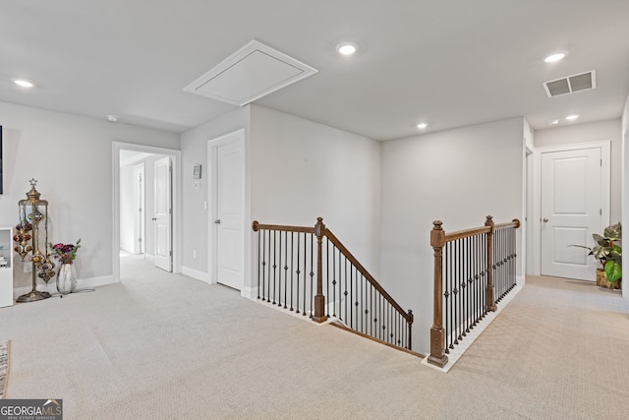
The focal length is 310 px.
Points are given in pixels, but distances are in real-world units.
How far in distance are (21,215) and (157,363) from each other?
310 centimetres

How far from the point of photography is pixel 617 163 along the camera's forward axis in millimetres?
4340

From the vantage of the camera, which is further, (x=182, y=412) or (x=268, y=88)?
(x=268, y=88)

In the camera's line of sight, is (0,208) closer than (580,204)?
Yes

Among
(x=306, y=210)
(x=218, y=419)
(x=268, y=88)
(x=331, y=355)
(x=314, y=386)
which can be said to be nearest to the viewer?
(x=218, y=419)

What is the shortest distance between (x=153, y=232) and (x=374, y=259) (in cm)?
447

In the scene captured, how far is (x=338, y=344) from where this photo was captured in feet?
8.18

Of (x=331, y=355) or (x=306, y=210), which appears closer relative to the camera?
(x=331, y=355)

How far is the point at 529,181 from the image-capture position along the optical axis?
4.95 metres

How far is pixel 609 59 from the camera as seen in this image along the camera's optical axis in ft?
8.61

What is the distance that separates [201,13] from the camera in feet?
6.57

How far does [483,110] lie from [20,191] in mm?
5905

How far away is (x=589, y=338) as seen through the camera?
8.48 feet

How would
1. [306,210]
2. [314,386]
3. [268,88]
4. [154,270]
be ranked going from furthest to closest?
[154,270] > [306,210] > [268,88] > [314,386]

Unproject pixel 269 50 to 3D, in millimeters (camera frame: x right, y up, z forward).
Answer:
(-356, 1266, 2439)

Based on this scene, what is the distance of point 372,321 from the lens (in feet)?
18.0

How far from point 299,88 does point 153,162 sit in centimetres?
450

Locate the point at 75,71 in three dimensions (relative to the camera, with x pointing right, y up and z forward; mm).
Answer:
(-2212, 1281, 2836)

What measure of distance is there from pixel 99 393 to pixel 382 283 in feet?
15.6

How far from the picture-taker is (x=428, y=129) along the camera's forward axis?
495 cm

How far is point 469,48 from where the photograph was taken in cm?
244

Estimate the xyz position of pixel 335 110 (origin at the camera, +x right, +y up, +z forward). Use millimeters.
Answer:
(278, 1304, 4031)

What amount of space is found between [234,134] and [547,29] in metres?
3.26
